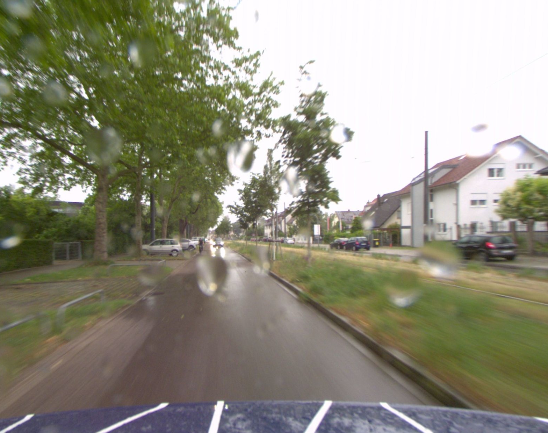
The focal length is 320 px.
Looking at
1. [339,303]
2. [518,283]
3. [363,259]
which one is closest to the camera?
[339,303]

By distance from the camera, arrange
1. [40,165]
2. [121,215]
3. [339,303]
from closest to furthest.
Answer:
[339,303] → [40,165] → [121,215]

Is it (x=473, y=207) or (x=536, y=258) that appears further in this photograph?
(x=473, y=207)

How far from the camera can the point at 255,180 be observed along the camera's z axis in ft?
82.0

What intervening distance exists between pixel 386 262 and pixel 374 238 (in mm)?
30135

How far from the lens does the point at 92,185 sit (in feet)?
86.3

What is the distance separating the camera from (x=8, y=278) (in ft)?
36.5

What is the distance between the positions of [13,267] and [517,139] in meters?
44.1

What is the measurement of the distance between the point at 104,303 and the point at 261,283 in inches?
207

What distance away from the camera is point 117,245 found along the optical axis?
27.1 meters

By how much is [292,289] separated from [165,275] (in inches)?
265

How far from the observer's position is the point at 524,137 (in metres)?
37.3

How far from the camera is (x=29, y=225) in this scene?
1525cm

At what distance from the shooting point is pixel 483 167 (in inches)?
1464

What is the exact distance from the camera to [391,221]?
2074 inches

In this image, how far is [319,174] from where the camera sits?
10.1m

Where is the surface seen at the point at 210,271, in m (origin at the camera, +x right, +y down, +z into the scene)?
(-3.31, 2.79, 15.72)

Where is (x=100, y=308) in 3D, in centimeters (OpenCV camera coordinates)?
(-388, 203, 637)

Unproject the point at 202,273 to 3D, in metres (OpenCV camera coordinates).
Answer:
(-3.50, 2.71, 14.61)

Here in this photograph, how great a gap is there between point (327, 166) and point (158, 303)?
6734 mm

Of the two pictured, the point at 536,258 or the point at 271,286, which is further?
the point at 536,258

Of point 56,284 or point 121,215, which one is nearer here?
point 56,284

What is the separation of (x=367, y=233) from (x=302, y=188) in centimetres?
3996
